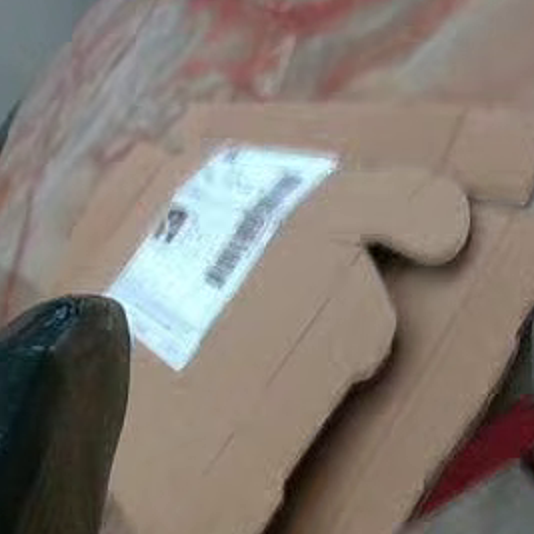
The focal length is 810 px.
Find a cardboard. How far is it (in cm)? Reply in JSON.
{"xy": [217, 435], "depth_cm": 23.8}
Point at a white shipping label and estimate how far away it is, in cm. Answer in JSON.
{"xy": [205, 247], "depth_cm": 30.9}
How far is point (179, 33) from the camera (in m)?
0.571
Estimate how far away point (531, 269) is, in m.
0.187
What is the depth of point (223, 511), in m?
0.216
